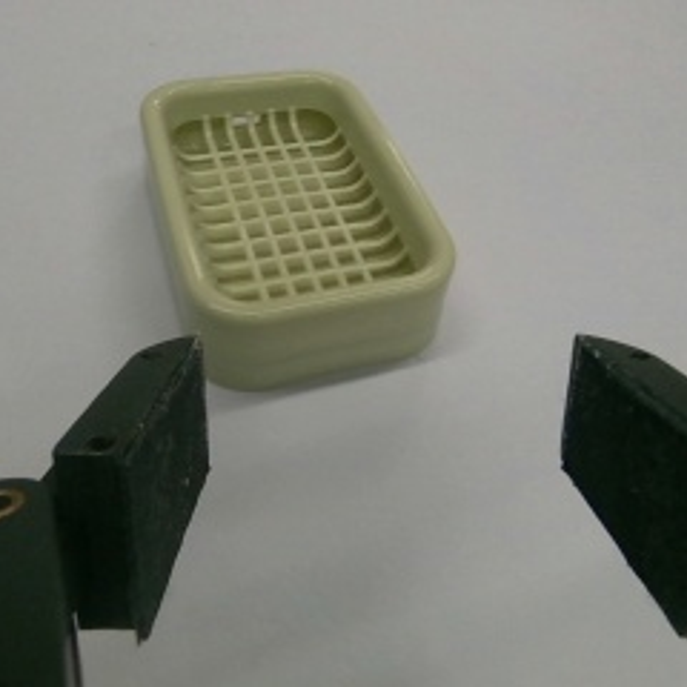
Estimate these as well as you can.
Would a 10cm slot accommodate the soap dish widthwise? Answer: yes
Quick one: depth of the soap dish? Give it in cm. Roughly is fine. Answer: 22
